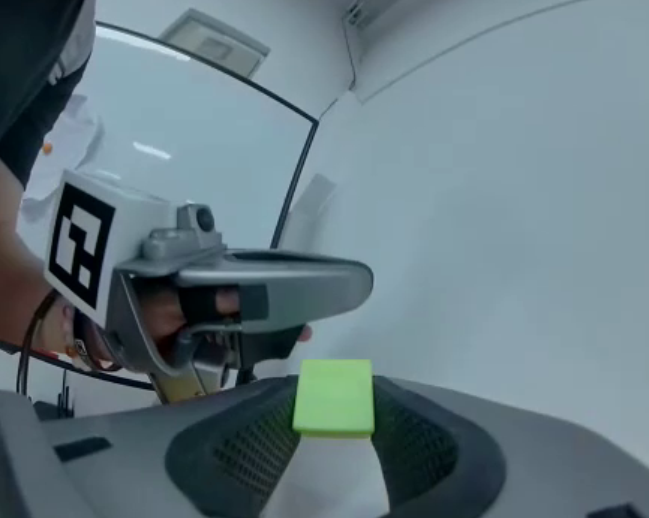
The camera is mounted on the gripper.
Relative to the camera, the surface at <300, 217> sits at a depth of 93.9 cm.
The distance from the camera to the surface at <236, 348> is 15.6 cm.
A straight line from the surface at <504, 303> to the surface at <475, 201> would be 21.9 cm long.
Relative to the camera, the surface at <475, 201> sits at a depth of 40.8 cm.
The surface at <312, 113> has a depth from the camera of 95.7 cm.
